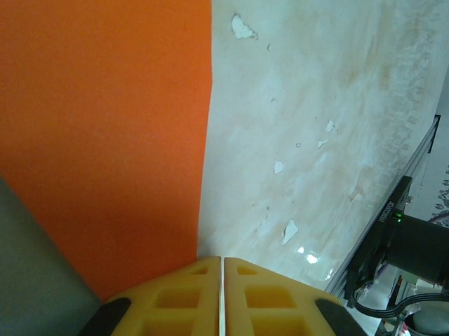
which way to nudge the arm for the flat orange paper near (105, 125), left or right left
